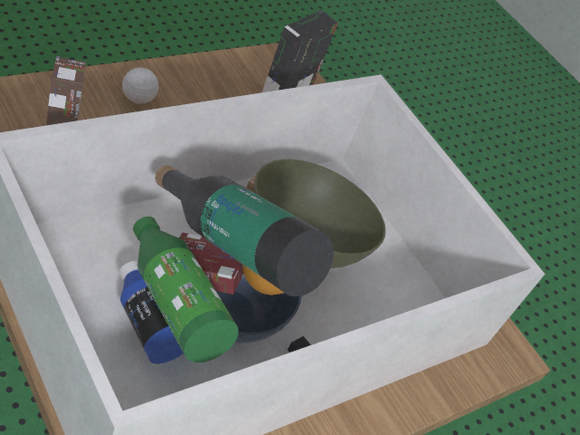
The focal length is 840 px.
For this image, determine the depth of the bowl at (324, 206).
(1) 0.62 m (2) 2.47 m (3) 4.94 m (4) 1.23 m
Answer: (4) 1.23 m
For this image, determine the depth of the ball at (140, 85).
(1) 0.86 m (2) 1.30 m (3) 0.56 m (4) 0.37 m
Answer: (2) 1.30 m
For this image, determine the depth of the bottle at (253, 230).
(1) 3.36 m (2) 0.47 m (3) 0.90 m (4) 1.74 m
Answer: (3) 0.90 m
For this image, determine the depth of the surface at (175, 66).
(1) 1.43 m (2) 4.96 m (3) 0.77 m (4) 2.67 m
Answer: (1) 1.43 m
For this image, determine the depth of the surface at (385, 282).
(1) 0.76 m (2) 1.24 m
Answer: (2) 1.24 m
For this image, determine the depth of the surface at (263, 239).
(1) 0.89 m (2) 1.40 m
Answer: (1) 0.89 m
Can you tell me whether the surface at (377, 198) or the surface at (479, 389) is closer to the camera?
(1) the surface at (479, 389) (2) the surface at (377, 198)
Answer: (1) the surface at (479, 389)
